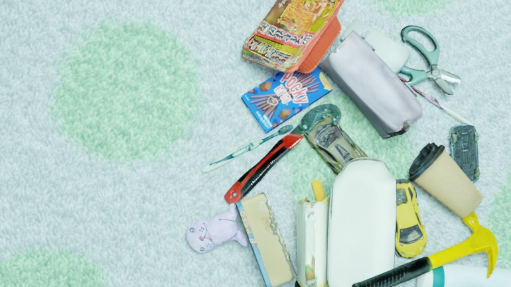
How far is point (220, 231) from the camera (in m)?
1.087
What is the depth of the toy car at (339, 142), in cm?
116.3
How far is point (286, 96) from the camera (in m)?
1.153
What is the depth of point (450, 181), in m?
1.111
